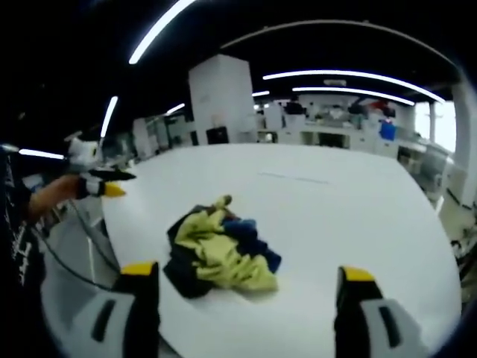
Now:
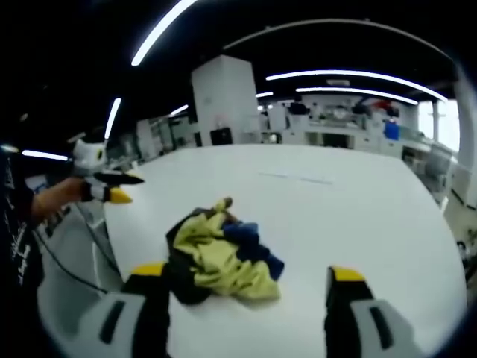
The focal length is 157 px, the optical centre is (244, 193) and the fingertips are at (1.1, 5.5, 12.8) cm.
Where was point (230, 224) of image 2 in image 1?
[230, 221]
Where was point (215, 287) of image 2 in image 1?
[216, 280]
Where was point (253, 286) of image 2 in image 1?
[252, 279]
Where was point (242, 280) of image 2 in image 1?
[242, 272]
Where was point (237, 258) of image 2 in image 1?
[237, 252]
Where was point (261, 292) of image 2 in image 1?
[261, 284]
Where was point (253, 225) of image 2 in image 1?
[252, 221]
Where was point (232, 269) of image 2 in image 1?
[233, 263]
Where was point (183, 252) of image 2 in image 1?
[185, 247]
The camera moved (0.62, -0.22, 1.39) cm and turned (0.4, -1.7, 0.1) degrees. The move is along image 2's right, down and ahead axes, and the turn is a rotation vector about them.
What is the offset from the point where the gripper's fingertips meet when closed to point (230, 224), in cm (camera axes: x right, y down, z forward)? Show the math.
Match in image 1: (230, 221)
Lens distortion: small
With the camera's turn undone = (230, 221) rotated by (-0.4, 1.7, -0.1) degrees = (235, 222)
Disparity in x = 235 - 230 = 5 px, too small to triangulate
Depth: about 24.4 cm
Right of the camera: about -2.2 cm
Down from the camera: about 5.0 cm
From the fingertips = (right, down, depth) - fingertips = (-2.2, 5.0, 24.4) - (1.1, 5.5, 12.8) = (-3.3, -0.5, 11.6) cm
Would closing now pinch that exact spot? no
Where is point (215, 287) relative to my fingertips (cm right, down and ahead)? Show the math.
Match in image 1: (216, 280)
Lens distortion: too large to triangulate
Depth: about 18.4 cm
Right of the camera: about -4.1 cm
Down from the camera: about 12.9 cm
From the fingertips = (right, down, depth) - fingertips = (-4.1, 12.9, 18.4) - (1.1, 5.5, 12.8) = (-5.2, 7.4, 5.6) cm
Would closing now pinch that exact spot? no
